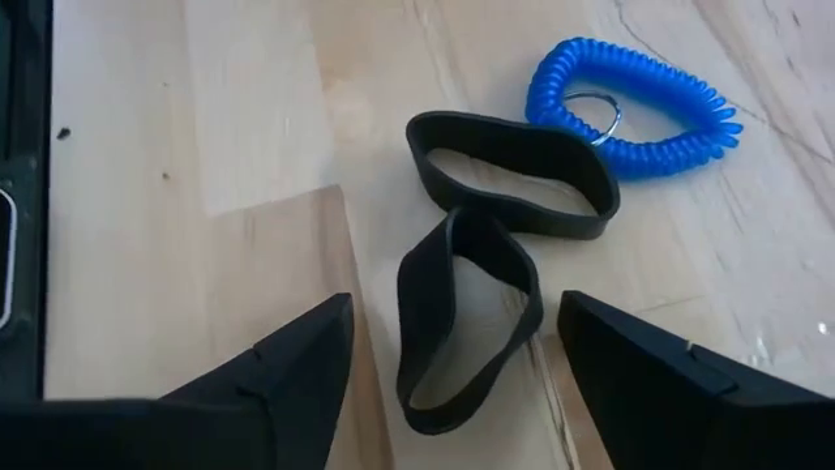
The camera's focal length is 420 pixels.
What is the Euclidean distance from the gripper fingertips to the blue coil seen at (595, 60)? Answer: I'd put it at 7.4 cm.
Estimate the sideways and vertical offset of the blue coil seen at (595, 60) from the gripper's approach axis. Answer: You'd move 3.5 cm to the right and 6.0 cm up.
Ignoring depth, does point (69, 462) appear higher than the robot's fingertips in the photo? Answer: No.
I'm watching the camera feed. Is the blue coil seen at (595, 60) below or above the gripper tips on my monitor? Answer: The blue coil seen at (595, 60) appears above the gripper tips in the picture.
